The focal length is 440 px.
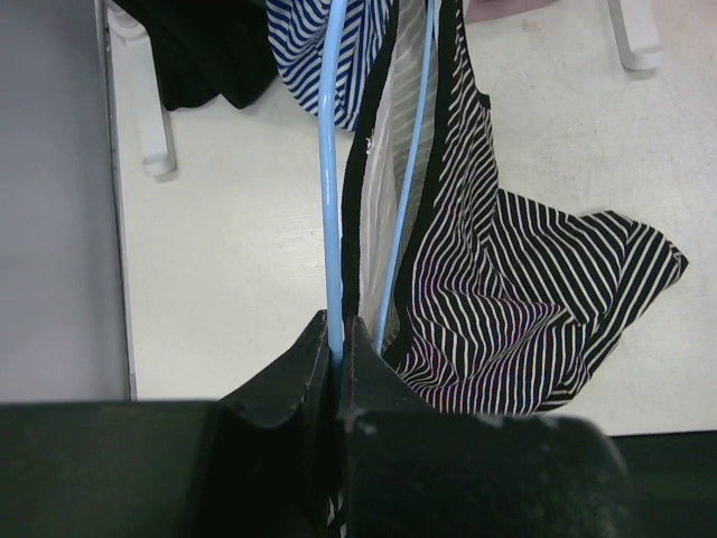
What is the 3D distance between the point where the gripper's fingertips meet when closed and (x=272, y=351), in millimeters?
362

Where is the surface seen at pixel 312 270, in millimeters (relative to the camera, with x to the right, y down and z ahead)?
(-49, -4, 490)

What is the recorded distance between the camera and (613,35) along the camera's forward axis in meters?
0.459

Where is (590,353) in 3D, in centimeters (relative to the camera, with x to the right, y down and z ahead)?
(23.2, 7.9, 43.2)

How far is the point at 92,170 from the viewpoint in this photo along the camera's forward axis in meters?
0.521

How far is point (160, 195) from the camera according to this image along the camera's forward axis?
0.513 meters

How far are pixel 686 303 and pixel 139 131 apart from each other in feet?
2.021

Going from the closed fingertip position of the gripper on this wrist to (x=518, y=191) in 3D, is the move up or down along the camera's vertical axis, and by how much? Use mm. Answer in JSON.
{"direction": "up", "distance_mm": 105}

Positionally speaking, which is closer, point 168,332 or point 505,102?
point 505,102

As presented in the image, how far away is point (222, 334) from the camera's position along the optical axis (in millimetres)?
501

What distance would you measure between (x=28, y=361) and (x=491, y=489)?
504 mm

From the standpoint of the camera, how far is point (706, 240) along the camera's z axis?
443 millimetres

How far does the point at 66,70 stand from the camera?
0.504m

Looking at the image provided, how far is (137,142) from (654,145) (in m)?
0.573

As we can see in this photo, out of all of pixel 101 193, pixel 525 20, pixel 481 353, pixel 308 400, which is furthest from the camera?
pixel 101 193

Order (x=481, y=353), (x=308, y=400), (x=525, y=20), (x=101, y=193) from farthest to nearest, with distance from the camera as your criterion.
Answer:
(x=101, y=193) → (x=525, y=20) → (x=481, y=353) → (x=308, y=400)

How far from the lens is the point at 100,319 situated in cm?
51.1

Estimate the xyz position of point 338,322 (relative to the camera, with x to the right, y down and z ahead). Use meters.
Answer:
(-0.005, 0.014, 0.128)

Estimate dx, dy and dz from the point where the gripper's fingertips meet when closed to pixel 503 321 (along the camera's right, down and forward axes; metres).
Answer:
(0.148, 0.029, 0.277)

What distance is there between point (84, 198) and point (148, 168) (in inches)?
3.57

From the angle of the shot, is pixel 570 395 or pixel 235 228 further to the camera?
pixel 235 228

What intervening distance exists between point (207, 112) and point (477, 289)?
36.3 centimetres

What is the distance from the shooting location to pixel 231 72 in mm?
433

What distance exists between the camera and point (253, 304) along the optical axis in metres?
0.497

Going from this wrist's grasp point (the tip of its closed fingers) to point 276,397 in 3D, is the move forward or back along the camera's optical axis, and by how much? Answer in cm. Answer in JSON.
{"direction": "back", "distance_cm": 7.0}

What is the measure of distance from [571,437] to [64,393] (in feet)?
1.765

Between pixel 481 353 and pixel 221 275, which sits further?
pixel 221 275
